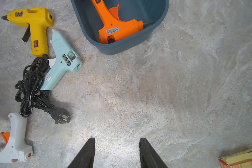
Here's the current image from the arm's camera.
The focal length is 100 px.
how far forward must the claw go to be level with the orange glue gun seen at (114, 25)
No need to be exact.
0.19 m
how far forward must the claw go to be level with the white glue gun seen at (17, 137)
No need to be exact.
0.09 m
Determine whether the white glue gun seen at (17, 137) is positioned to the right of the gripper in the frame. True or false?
false
